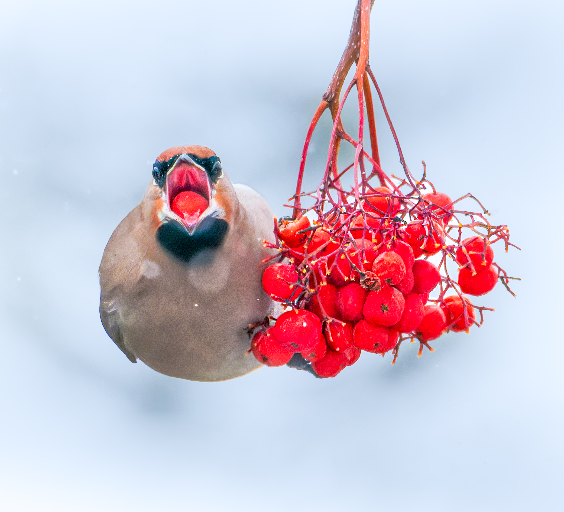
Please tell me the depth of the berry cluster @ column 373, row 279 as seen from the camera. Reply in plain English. In this image, the depth of the berry cluster @ column 373, row 279 is roughly 25.0 centimeters.
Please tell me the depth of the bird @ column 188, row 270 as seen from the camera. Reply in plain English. In this image, the depth of the bird @ column 188, row 270 is roughly 31.6 centimeters.
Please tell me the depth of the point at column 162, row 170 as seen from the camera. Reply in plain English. In this image, the depth of the point at column 162, row 170 is roughly 30.2 centimeters.
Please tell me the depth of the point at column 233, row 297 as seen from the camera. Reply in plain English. In this image, the depth of the point at column 233, row 297 is roughly 31.4 centimeters.
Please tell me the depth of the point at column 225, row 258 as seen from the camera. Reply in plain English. In this image, the depth of the point at column 225, row 258 is roughly 31.7 centimeters.
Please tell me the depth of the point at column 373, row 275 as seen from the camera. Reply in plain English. In this image, the depth of the point at column 373, row 275 is roughly 25.0 centimeters.
